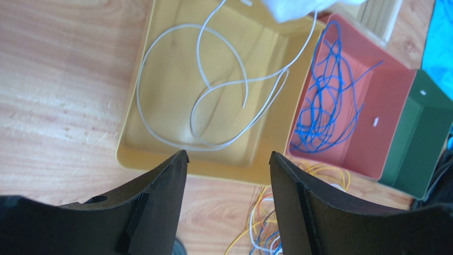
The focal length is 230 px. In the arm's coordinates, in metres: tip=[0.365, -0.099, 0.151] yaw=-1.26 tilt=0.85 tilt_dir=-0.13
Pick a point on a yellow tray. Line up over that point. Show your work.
Yellow tray: at (170, 111)
Spot straight below the gripper: (177, 131)
Error right in the picture ≈ -0.008 m
Error up in the picture ≈ 0.024 m
Picture right, in the arm's axes = (cos(yaw), sin(yaw)) = (cos(-1.26), sin(-1.26)) = (0.306, -0.952)
Picture up, in the arm's axes = (-sin(yaw), cos(yaw)) = (0.952, 0.306)
Move = error right × picture right + error up × picture up = -0.008 × (0.306, -0.952) + 0.024 × (0.952, 0.306) = (0.020, 0.015) m
Goal = tip + move = (0.365, -0.099) + (0.020, 0.015) = (0.385, -0.084) m
Length of the move = √(0.020² + 0.015²) = 0.025 m
Lined up before moving (within 0.02 m)? 0.025 ≥ 0.02, so no
